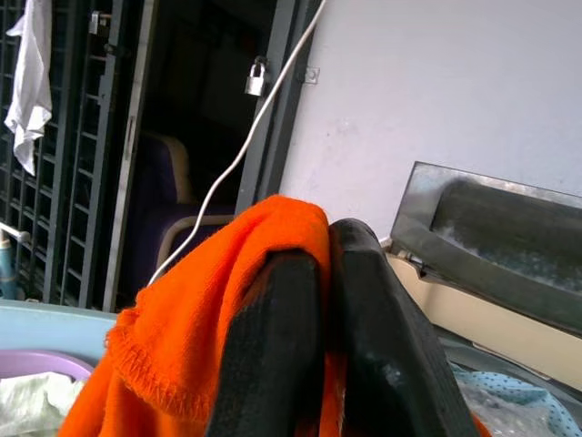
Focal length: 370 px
Prompt: Estimate the camera's range to point 125,21. (in cm) No need to be exact.
Response: Approximately 127 centimetres

Prompt: Estimate the camera's range to point 385,231. (in cm) No need to be exact.
Response: Approximately 78 centimetres

Prompt: Estimate the camera's range to point 556,276. (in cm) No need to be exact.
Response: Approximately 49 centimetres

